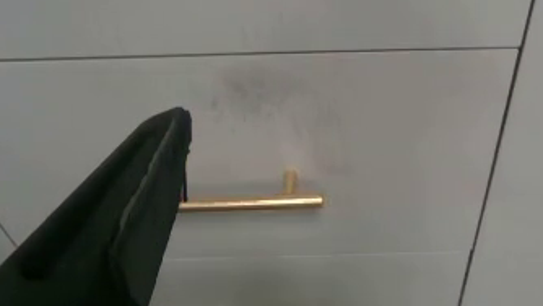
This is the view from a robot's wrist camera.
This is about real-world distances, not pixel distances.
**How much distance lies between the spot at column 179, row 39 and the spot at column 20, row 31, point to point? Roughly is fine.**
9cm

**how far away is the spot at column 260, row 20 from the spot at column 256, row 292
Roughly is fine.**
35cm

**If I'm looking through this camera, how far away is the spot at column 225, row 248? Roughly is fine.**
52cm

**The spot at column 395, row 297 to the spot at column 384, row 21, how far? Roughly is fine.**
37cm

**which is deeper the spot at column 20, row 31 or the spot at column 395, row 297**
the spot at column 395, row 297

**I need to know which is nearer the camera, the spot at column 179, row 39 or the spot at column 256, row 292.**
the spot at column 179, row 39

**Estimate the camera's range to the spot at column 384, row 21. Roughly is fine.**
33cm

